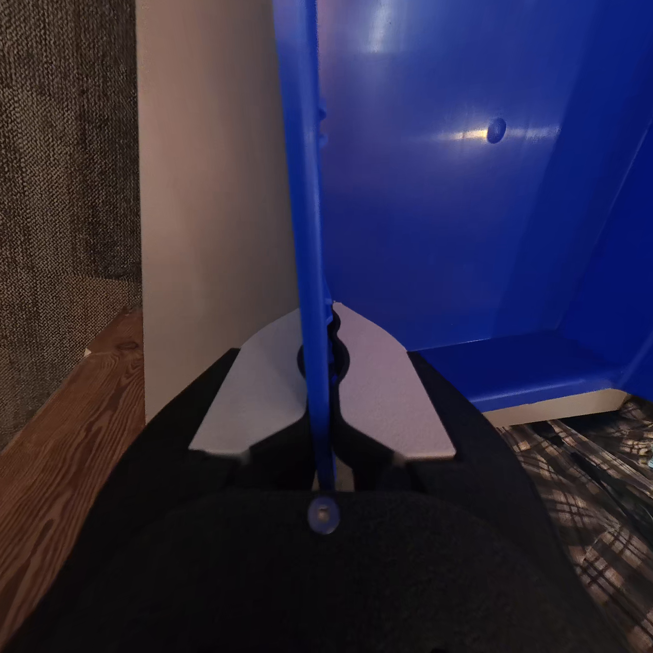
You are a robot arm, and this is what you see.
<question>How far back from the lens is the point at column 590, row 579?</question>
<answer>The point at column 590, row 579 sits about 35.6 cm away.</answer>
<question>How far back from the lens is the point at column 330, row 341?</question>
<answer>The point at column 330, row 341 sits about 12.1 cm away.</answer>
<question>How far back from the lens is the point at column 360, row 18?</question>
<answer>The point at column 360, row 18 sits about 10.9 cm away.</answer>
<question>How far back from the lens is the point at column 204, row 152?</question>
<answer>The point at column 204, row 152 sits about 16.8 cm away.</answer>
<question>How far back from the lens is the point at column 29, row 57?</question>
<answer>The point at column 29, row 57 sits about 59.5 cm away.</answer>
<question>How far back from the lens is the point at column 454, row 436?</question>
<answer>The point at column 454, row 436 sits about 6.8 cm away.</answer>
